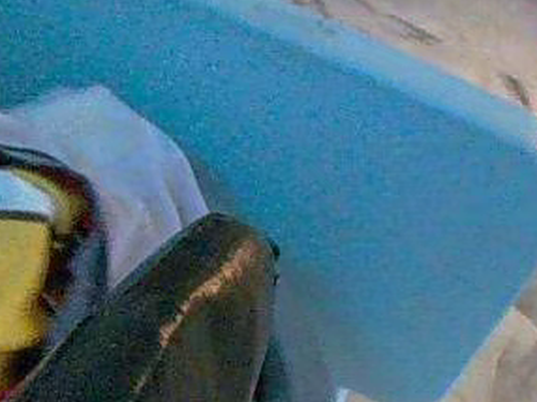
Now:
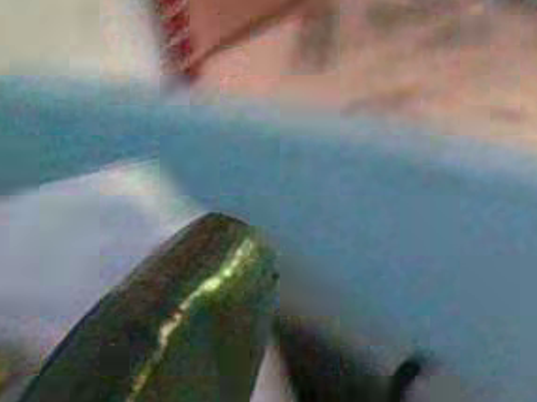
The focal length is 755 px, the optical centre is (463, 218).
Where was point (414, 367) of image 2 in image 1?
hidden
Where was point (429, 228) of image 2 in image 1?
[303, 117]
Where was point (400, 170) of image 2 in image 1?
[284, 53]
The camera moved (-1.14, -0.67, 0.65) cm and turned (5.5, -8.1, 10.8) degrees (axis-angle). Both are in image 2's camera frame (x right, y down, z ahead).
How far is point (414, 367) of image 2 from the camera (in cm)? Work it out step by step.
In image 1: hidden, so can't triangulate
Depth ≈ 28.9 cm
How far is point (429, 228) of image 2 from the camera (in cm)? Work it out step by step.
In image 1: (303, 117)
Lens distortion: small
Corrected for the turn = (303, 117) rotated by (-5.5, 8.1, -10.8) degrees = (403, 212)
Shift in x = 403 - 429 = -26 px
Pixels from centre = 403 - 463 = -60 px
Depth = (focal length · move right - pixels from centre · move ahead) / shift = (755 · (-1.14) - (-60) · 0.65) / (-26) = (-860.7 - (-39)) / (-26) = -821.7 / (-26) = 31.6 cm
